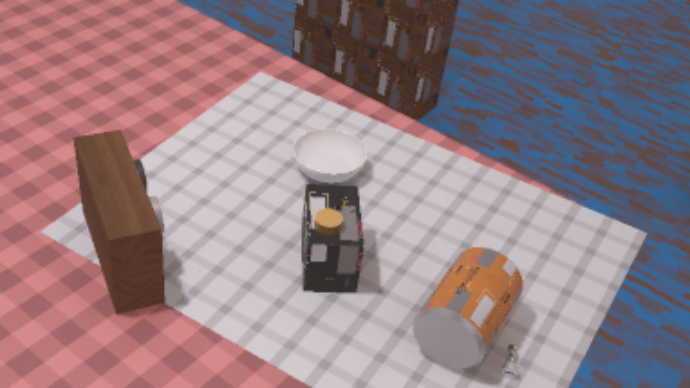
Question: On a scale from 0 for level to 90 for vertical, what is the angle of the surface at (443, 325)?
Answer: 89°

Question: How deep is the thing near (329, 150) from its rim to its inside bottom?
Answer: 1 inch

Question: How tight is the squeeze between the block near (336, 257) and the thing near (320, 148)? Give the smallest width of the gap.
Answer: 3 inches

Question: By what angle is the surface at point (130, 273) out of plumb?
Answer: 0°

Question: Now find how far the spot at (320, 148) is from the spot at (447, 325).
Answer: 14 inches

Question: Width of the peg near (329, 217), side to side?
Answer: 1 inch

